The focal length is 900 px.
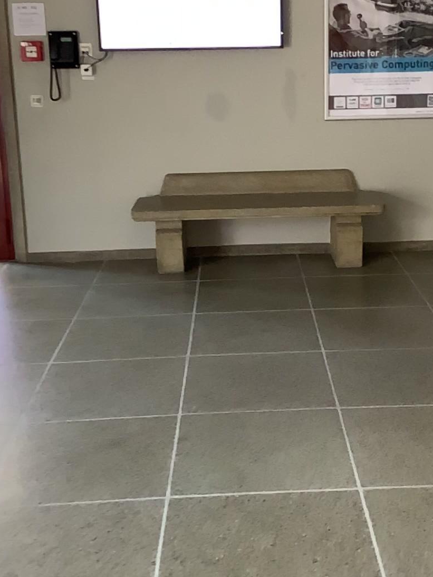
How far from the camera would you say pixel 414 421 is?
12.2ft

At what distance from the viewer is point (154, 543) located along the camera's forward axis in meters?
2.98

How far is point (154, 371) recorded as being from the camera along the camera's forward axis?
4.36 m

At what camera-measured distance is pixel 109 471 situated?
345cm

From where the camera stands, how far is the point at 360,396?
13.1 ft

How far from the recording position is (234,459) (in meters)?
3.48
